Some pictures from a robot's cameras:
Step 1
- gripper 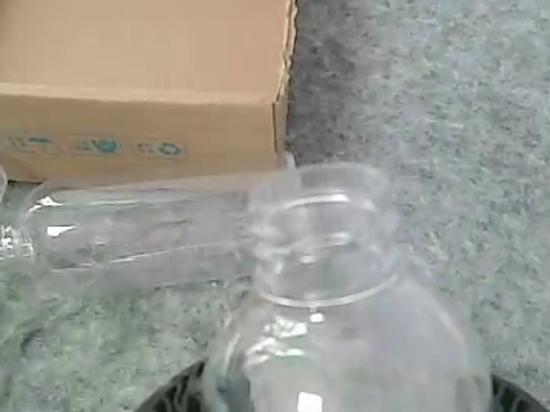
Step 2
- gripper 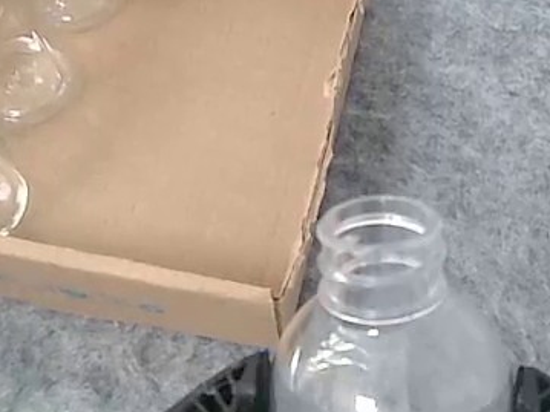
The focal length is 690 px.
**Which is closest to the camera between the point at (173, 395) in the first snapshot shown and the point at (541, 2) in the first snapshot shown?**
The point at (173, 395) in the first snapshot shown

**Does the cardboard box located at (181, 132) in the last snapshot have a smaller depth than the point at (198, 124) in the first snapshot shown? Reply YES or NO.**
NO

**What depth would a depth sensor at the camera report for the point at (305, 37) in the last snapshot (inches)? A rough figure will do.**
12 inches

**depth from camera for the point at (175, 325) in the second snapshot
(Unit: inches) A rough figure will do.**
9 inches

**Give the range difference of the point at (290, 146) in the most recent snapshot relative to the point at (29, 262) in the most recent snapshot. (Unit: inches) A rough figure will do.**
3 inches

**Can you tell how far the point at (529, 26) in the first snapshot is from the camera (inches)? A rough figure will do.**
13 inches

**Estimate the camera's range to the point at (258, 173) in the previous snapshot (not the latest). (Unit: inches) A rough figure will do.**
11 inches

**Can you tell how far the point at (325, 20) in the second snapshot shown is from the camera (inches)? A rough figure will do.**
12 inches

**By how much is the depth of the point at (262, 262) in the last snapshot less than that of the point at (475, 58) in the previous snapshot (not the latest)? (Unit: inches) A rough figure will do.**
2 inches

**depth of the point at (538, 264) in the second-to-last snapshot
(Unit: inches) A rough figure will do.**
10 inches

